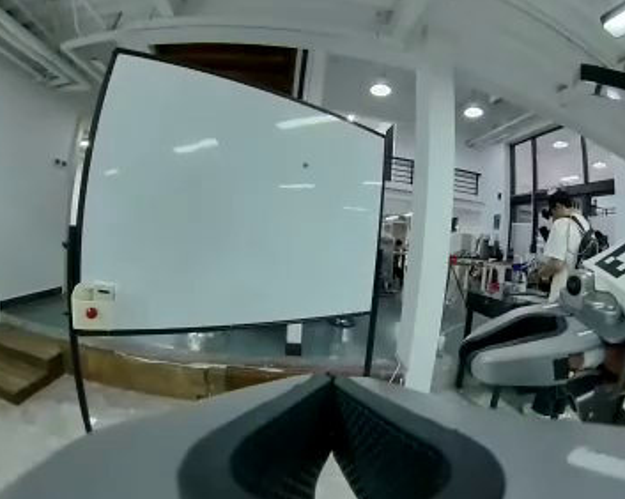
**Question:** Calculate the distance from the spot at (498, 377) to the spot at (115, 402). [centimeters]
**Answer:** I get 220.9 cm.

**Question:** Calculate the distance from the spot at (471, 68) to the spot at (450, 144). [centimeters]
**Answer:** I get 79.8 cm.

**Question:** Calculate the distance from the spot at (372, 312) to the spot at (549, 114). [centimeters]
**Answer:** I get 278.0 cm.

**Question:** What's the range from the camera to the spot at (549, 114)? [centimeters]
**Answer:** Estimated at 196.3 cm.

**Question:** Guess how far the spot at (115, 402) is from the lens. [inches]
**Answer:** The depth is 58.1 in.

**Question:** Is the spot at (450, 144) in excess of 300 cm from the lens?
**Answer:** No.

